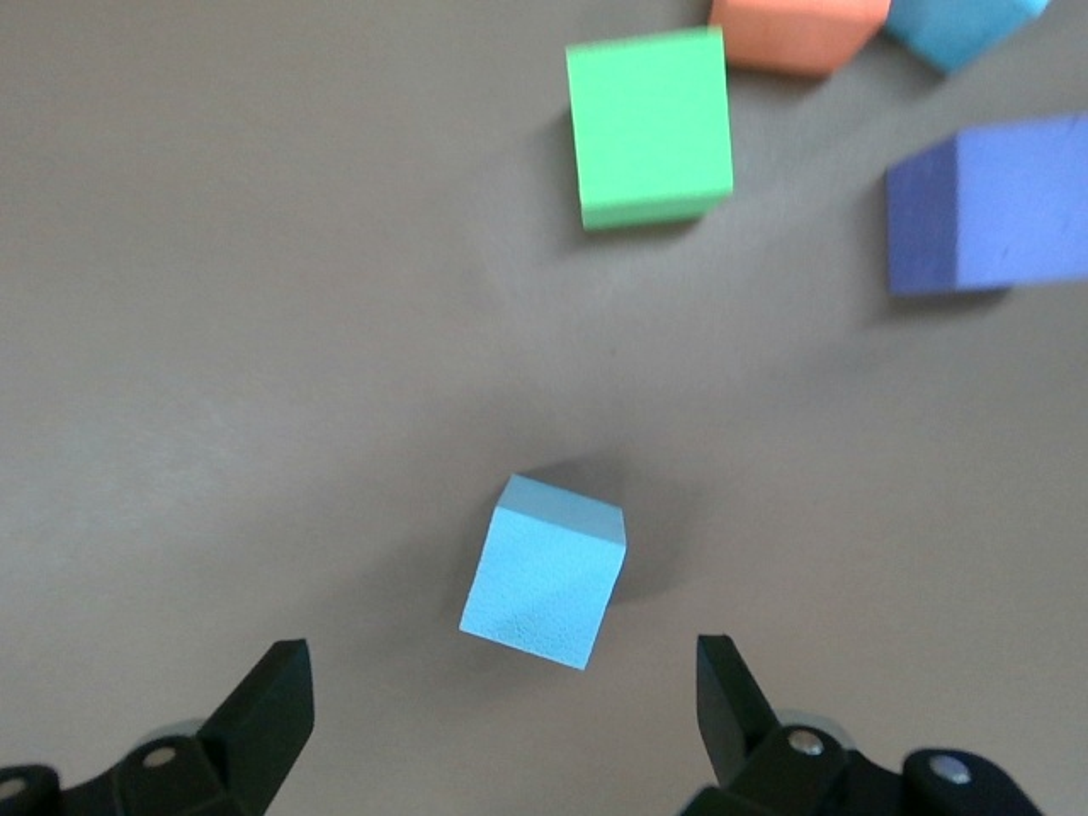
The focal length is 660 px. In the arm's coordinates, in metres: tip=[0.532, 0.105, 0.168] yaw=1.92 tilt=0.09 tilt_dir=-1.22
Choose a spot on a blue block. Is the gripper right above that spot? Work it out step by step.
Blue block: pixel (556, 543)
Spot straight below the gripper: (544, 520)
Gap right in the picture: about 0.005 m
Gap up in the picture: about -0.008 m
Picture right, in the arm's axes = (cos(yaw), sin(yaw)) = (cos(1.92), sin(1.92)) = (-0.342, 0.940)
Picture up, in the arm's axes = (-sin(yaw), cos(yaw)) = (-0.940, -0.342)
Move = gap right * picture right + gap up * picture up = 0.005 * (-0.342, 0.940) + (-0.008) * (-0.940, -0.342) = (0.006, 0.007) m
New position = tip + move = (0.532, 0.105) + (0.006, 0.007) = (0.538, 0.112) m
Length of the move = sqrt(0.006^2 + 0.007^2) = 0.009 m
Lined up (within 0.02 m)? 0.009 < 0.02, so yes
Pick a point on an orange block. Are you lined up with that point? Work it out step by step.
Orange block: pixel (810, 38)
Spot straight below the gripper: (544, 520)
Gap right in the picture: about 0.113 m
Gap up in the picture: about 0.199 m
Picture right, in the arm's axes = (cos(yaw), sin(yaw)) = (cos(1.92), sin(1.92)) = (-0.342, 0.940)
Picture up, in the arm's axes = (-sin(yaw), cos(yaw)) = (-0.940, -0.342)
Move = gap right * picture right + gap up * picture up = 0.113 * (-0.342, 0.940) + 0.199 * (-0.940, -0.342) = (-0.226, 0.038) m
New position = tip + move = (0.532, 0.105) + (-0.226, 0.038) = (0.306, 0.143) m
Length of the move = sqrt((-0.226)^2 + 0.038^2) = 0.229 m
Lined up (within 0.02 m)? 0.229 >= 0.02, so no
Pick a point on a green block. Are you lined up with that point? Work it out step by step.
Green block: pixel (648, 94)
Spot straight below the gripper: (544, 520)
Gap right in the picture: about 0.044 m
Gap up in the picture: about 0.171 m
Picture right, in the arm's axes = (cos(yaw), sin(yaw)) = (cos(1.92), sin(1.92)) = (-0.342, 0.940)
Picture up, in the arm's axes = (-sin(yaw), cos(yaw)) = (-0.940, -0.342)
Move = gap right * picture right + gap up * picture up = 0.044 * (-0.342, 0.940) + 0.171 * (-0.940, -0.342) = (-0.176, -0.017) m
New position = tip + move = (0.532, 0.105) + (-0.176, -0.017) = (0.356, 0.088) m
Length of the move = sqrt((-0.176)^2 + (-0.017)^2) = 0.177 m
Lined up (within 0.02 m)? 0.177 >= 0.02, so no
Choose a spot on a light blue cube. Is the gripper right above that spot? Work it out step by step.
Light blue cube: pixel (949, 33)
Spot straight below the gripper: (544, 520)
Gap right in the picture: about 0.174 m
Gap up in the picture: about 0.204 m
Picture right, in the arm's axes = (cos(yaw), sin(yaw)) = (cos(1.92), sin(1.92)) = (-0.342, 0.940)
Picture up, in the arm's axes = (-sin(yaw), cos(yaw)) = (-0.940, -0.342)
Move = gap right * picture right + gap up * picture up = 0.174 * (-0.342, 0.940) + 0.204 * (-0.940, -0.342) = (-0.251, 0.094) m
New position = tip + move = (0.532, 0.105) + (-0.251, 0.094) = (0.281, 0.199) m
Length of the move = sqrt((-0.251)^2 + 0.094^2) = 0.268 m
Lined up (within 0.02 m)? 0.268 >= 0.02, so no
